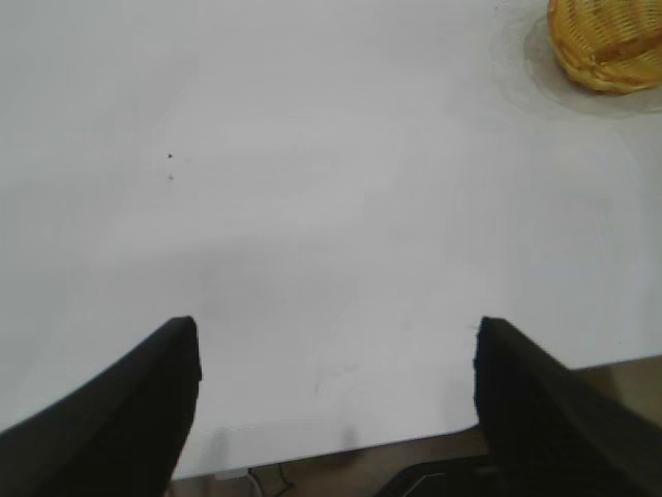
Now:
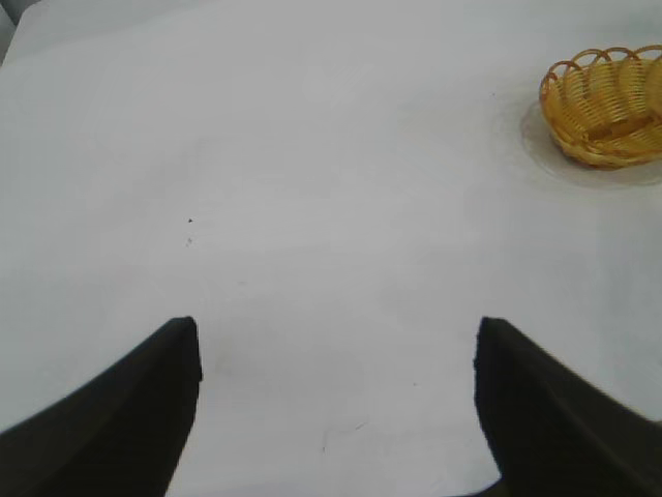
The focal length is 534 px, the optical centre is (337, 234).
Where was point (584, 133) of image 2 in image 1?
[592, 54]
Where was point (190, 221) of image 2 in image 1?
[170, 156]
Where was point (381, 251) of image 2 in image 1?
[374, 187]
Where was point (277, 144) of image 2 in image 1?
[262, 68]
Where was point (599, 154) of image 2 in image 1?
[606, 81]
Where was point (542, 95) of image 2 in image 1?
[550, 13]
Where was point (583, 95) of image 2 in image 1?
[594, 11]
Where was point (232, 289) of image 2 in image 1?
[221, 230]
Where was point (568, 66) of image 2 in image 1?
out of view
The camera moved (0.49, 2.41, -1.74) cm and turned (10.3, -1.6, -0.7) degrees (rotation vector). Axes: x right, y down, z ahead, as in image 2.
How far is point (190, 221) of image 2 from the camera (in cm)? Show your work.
Same point in image 1: (170, 156)
Lens distortion: small
Corrected for the turn = (170, 156) rotated by (-10.3, 1.6, 0.7) degrees = (188, 251)
Parallax in y = 251 - 221 = 30 px
Pixels from centre = 251 - 234 = 17 px
Depth = (focal length * move down - pixels from centre * move ahead) / parallax = (534 * 2.41 - 17 * (-1.74)) / 30 = (1286.94 - (-29.58)) / 30 = 1316.52 / 30 = 43.9 cm
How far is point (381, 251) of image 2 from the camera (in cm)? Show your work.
Same point in image 1: (374, 187)
Lens distortion: small
Corrected for the turn = (374, 187) rotated by (-10.3, 1.6, 0.7) degrees = (389, 284)
Parallax in y = 284 - 251 = 33 px
Pixels from centre = 284 - 234 = 50 px
Depth = (focal length * move down - pixels from centre * move ahead) / parallax = (534 * 2.41 - 50 * (-1.74)) / 33 = (1286.94 - (-87)) / 33 = 1373.94 / 33 = 41.6 cm
